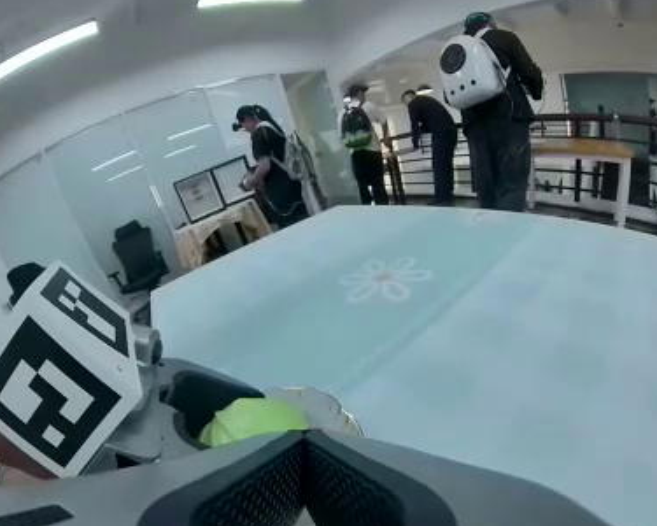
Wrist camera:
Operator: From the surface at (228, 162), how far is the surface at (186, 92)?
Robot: ~1.45 meters
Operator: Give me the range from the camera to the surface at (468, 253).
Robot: ~0.46 meters
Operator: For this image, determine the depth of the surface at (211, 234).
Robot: ~2.78 meters
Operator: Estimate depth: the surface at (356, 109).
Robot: ~2.79 meters
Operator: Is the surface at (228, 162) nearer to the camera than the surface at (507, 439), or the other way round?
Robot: the surface at (507, 439)
